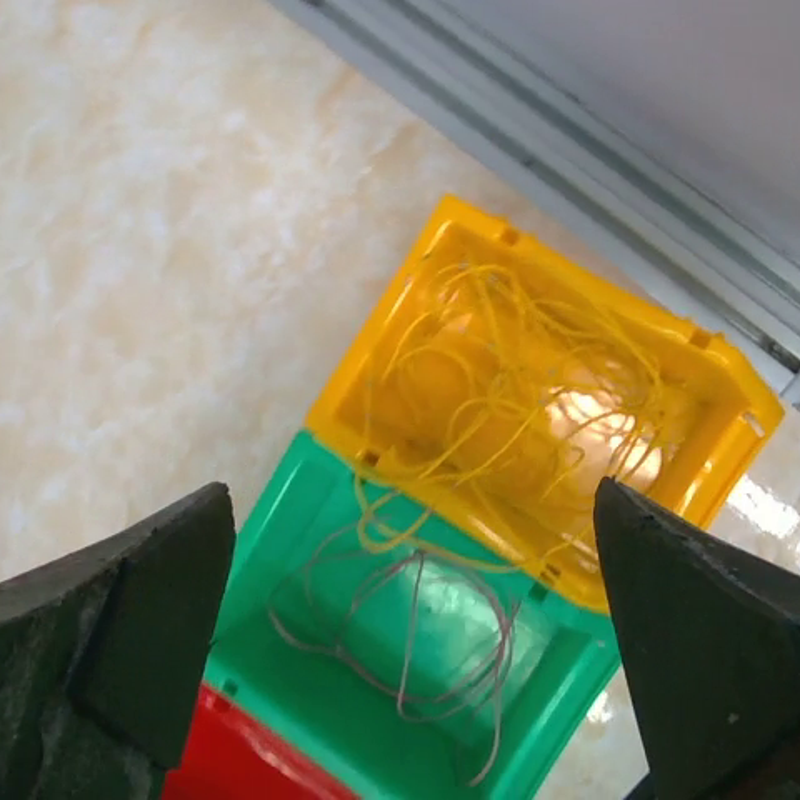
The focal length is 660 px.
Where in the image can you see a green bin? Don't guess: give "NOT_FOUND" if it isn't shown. (274, 534)
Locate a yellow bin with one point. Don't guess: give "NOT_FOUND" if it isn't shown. (357, 359)
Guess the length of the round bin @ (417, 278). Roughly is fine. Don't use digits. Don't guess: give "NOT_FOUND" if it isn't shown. NOT_FOUND
